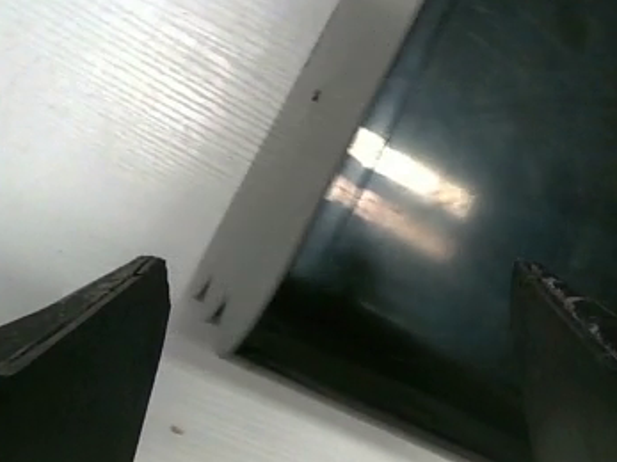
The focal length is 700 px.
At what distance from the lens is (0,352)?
9.6cm

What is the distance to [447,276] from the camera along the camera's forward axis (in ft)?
0.65

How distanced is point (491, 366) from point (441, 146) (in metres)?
0.07

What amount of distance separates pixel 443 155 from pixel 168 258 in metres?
0.20

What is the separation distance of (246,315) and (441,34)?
98 mm

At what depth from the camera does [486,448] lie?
224 millimetres

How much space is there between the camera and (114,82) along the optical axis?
350 millimetres

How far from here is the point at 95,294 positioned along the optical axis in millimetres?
123

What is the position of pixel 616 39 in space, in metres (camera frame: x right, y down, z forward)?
(0.095, -0.059, 0.205)

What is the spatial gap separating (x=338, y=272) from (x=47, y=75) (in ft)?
0.72

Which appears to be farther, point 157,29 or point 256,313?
point 157,29

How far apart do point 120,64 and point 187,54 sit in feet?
0.11

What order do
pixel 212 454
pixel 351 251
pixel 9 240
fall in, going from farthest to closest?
pixel 212 454, pixel 9 240, pixel 351 251

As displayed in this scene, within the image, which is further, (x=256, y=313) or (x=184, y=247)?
(x=184, y=247)

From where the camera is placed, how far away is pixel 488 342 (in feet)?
0.67

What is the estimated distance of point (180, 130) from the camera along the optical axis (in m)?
0.36

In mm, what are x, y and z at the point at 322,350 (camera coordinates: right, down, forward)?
(4, 34, 201)

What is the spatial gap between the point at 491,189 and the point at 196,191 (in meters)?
0.20

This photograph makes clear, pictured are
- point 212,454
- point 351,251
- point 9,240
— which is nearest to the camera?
point 351,251

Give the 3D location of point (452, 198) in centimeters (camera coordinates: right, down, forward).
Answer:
(4.1, -0.9, 19.7)

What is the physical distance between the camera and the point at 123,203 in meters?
0.35

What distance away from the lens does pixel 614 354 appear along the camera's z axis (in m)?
0.09
